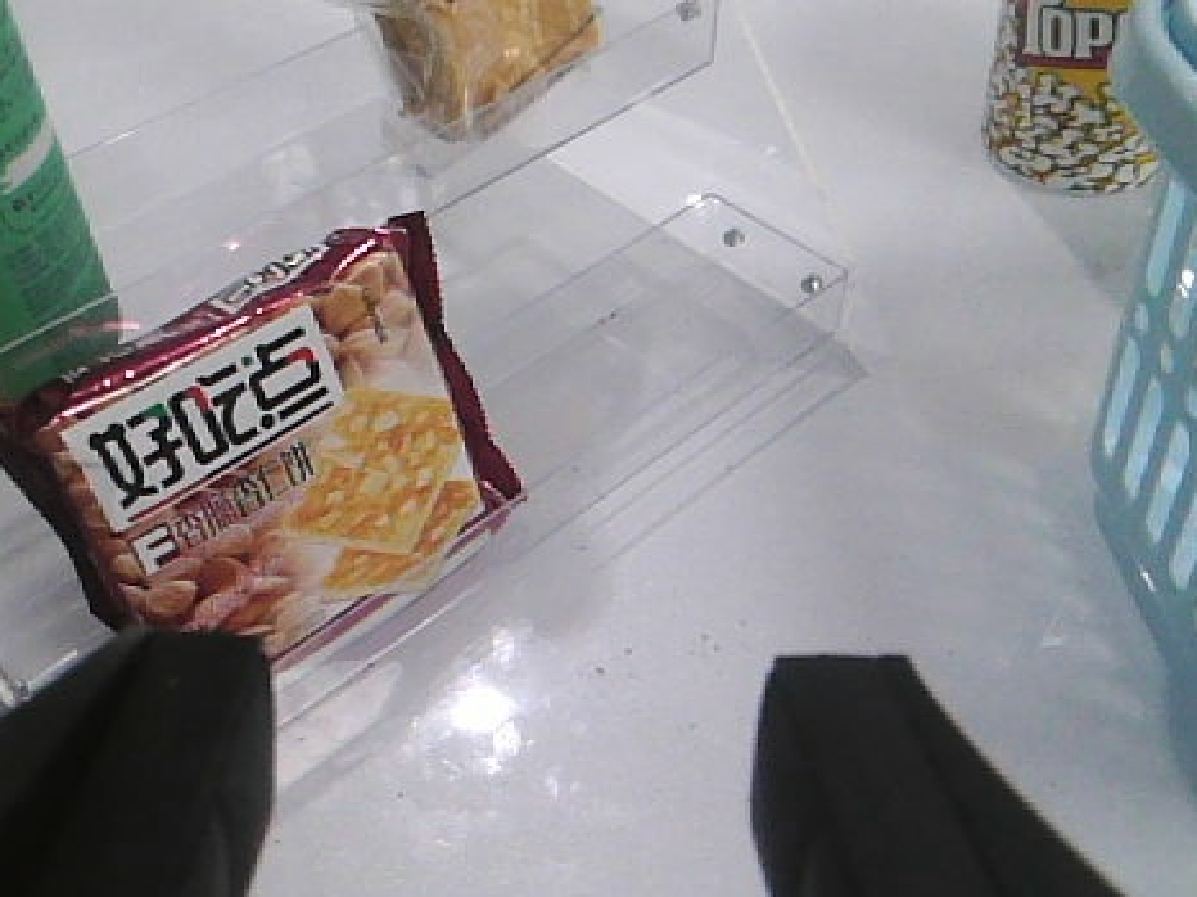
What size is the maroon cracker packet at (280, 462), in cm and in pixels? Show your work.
True span ≈ 13.7 cm
Edges: (77, 573), (461, 365)
Span in pixels = sqrt((461 - 77)^2 + (573 - 365)^2) = 437 px
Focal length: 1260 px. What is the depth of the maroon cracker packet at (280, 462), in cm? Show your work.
Depth = focal length * true span / span in pixels = 1260 * 13.7 / 437 = 39.5 cm
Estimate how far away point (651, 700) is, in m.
0.417
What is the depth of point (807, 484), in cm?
47.8
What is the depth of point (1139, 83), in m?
0.338
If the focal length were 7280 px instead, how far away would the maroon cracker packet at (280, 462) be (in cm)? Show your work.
Depth = focal length * true span / span in pixels = 7280 * 13.7 / 437 = 228.2 cm
